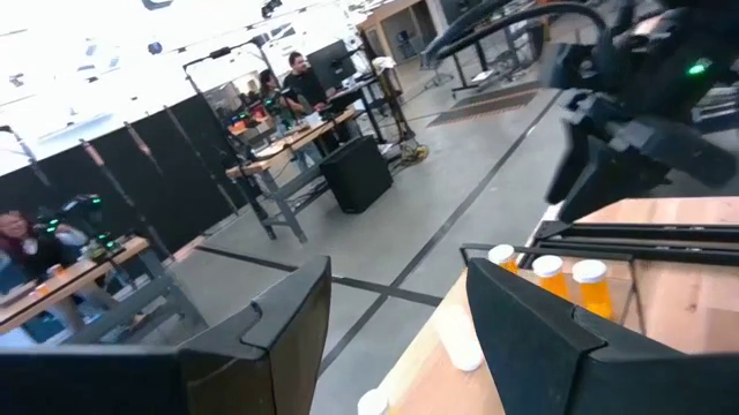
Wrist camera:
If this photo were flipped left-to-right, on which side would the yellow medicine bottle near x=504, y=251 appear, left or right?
left
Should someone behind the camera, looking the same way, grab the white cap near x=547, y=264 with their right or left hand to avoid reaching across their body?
right
